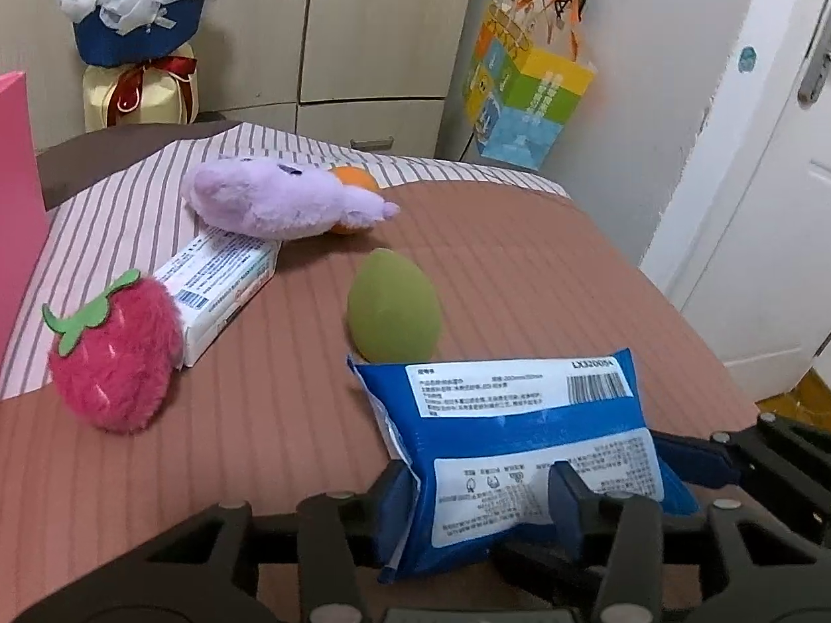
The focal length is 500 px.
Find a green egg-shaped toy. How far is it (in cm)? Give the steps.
Position in the image: (394, 313)
Edge pixels: (347, 305), (441, 307)
Size in pixels = √((441 - 347)² + (307 - 305)²) = 94 px
Physical size ≈ 4.1 cm
Depth = focal length × physical size / size in pixels = 500 × 4.1 / 94 = 21.8 cm
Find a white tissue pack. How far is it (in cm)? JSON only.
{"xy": [224, 280], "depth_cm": 20.3}
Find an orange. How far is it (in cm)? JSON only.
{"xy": [357, 178], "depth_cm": 26.1}
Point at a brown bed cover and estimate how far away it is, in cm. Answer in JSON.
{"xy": [572, 268], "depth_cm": 32.3}
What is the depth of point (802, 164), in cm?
63.5
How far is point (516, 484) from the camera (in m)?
0.163
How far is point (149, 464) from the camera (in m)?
0.153
